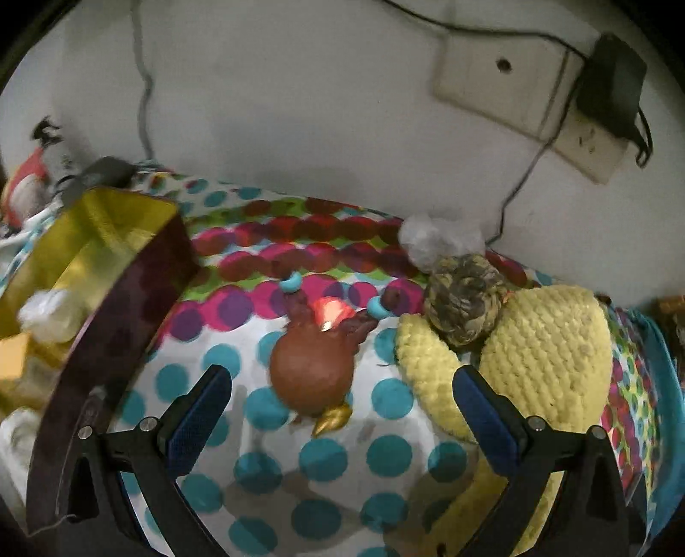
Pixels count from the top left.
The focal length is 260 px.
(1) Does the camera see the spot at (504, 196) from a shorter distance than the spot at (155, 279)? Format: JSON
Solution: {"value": false}
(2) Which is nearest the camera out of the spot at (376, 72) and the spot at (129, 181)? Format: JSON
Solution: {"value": "spot at (376, 72)"}
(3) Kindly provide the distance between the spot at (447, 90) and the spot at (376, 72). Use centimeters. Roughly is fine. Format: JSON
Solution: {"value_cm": 5}
